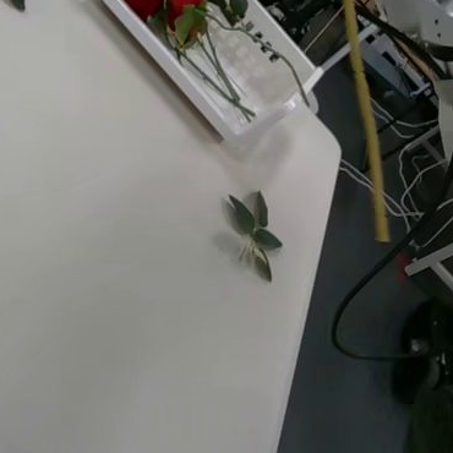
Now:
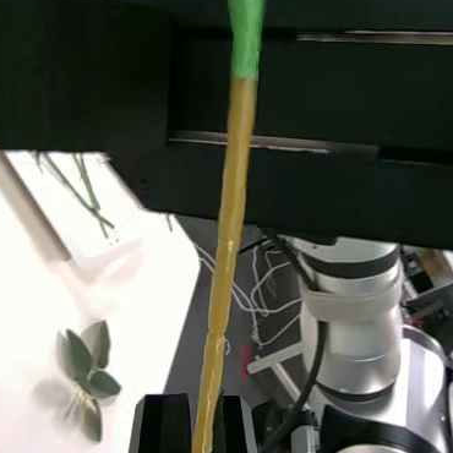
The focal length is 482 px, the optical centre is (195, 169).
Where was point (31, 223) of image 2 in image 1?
[183, 113]
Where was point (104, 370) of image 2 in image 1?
[265, 228]
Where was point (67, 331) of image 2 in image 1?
[230, 196]
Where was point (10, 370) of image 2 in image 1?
[189, 222]
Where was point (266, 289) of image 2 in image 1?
[416, 193]
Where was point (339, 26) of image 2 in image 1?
out of view
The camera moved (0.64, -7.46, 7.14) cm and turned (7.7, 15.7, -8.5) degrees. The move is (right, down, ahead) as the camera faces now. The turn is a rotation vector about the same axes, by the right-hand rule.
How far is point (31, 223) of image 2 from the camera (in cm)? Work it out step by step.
Match in image 1: (183, 113)
Lens distortion: small
With the camera's turn undone = (183, 113) rotated by (-7.7, -15.7, 8.5) degrees = (51, 166)
Shift in y = 166 - 223 = -57 px
Pixels from centre = 166 - 169 = -3 px
Depth = (focal length * move down - pixels from centre * move ahead) / shift = (482 * (-7.46) - (-3) * 7.14) / (-57) = (-3595.72 - (-21.42)) / (-57) = -3574.3 / (-57) = 62.7 cm
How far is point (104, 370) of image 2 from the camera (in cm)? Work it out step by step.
Match in image 1: (265, 228)
Lens distortion: small
With the camera's turn undone = (265, 228) rotated by (-7.7, -15.7, 8.5) degrees = (118, 296)
Shift in y = 296 - 370 = -74 px
Pixels from centre = 296 - 169 = 127 px
Depth = (focal length * move down - pixels from centre * move ahead) / shift = (482 * (-7.46) - 127 * 7.14) / (-74) = (-3595.72 - 906.78) / (-74) = -4502.5 / (-74) = 60.8 cm
